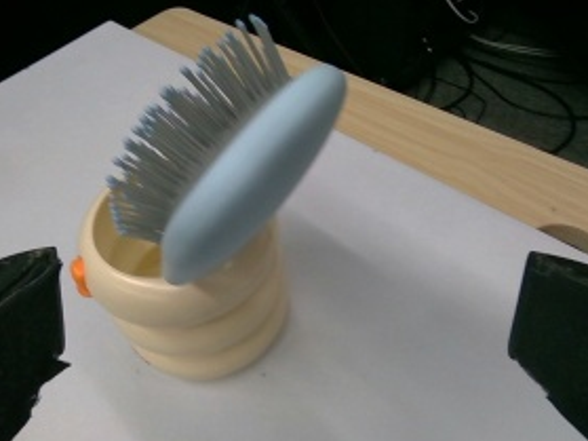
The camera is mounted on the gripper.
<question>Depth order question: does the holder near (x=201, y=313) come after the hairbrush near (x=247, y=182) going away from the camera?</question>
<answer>yes</answer>
